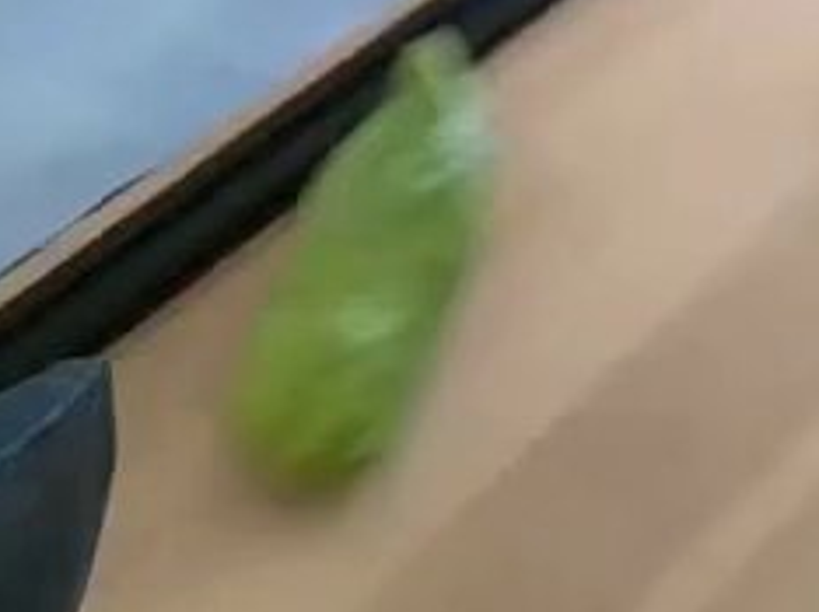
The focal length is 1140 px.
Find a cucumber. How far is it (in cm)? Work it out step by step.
Position in the image: (386, 243)
Endpoints: (295, 232), (453, 297)
Size in pixels = sqrt((453 - 295)^2 + (297 - 232)^2) = 171 px
Physical size ≈ 4.5 cm
Depth = focal length * physical size / size in pixels = 1140 * 4.5 / 171 = 30.0 cm
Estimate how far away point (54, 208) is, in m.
1.362
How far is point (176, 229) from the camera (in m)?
0.321
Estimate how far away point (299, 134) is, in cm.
33.8
